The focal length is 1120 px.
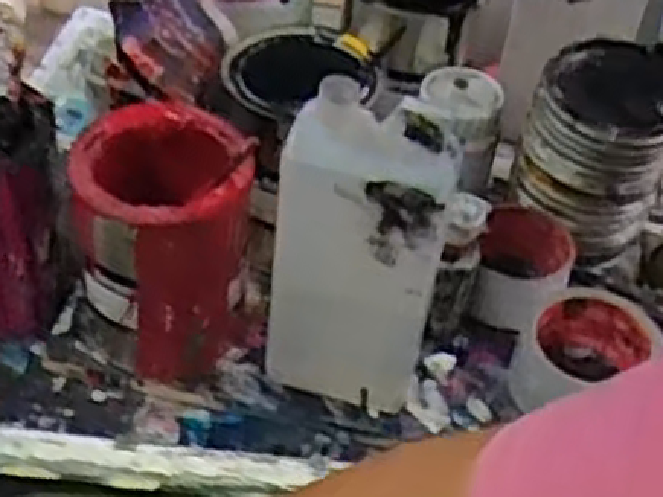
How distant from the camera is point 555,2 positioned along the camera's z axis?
2.832 feet

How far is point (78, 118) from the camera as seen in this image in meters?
0.956

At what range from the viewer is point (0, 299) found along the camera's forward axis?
74.9 cm

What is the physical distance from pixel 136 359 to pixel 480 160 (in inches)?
11.64

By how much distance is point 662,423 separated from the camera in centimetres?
29.0

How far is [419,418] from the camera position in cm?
74.6

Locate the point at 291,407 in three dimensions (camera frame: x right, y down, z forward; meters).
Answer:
(-0.027, 0.107, 0.746)

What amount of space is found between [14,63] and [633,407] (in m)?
0.536

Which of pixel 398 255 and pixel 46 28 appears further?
pixel 46 28

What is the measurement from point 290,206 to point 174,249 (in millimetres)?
84

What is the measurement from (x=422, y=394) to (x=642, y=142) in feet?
0.757

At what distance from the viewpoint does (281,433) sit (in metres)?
0.745

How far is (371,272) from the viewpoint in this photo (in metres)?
0.652

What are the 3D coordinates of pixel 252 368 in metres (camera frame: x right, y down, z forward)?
(-0.054, 0.081, 0.750)

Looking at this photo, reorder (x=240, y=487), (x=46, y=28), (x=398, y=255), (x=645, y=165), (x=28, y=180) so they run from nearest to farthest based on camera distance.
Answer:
(x=240, y=487) → (x=398, y=255) → (x=28, y=180) → (x=645, y=165) → (x=46, y=28)

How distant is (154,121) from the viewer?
71.7cm

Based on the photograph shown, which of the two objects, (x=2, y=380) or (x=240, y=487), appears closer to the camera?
(x=240, y=487)

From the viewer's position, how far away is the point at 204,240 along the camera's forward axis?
66.9cm

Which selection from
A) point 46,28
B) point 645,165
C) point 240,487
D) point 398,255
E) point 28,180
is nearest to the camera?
point 240,487

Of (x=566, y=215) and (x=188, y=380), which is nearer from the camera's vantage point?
(x=188, y=380)

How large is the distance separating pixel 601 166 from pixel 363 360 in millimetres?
233

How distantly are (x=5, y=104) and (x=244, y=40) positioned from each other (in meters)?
0.172

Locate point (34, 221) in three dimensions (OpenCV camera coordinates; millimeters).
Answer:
(-196, -17, 736)
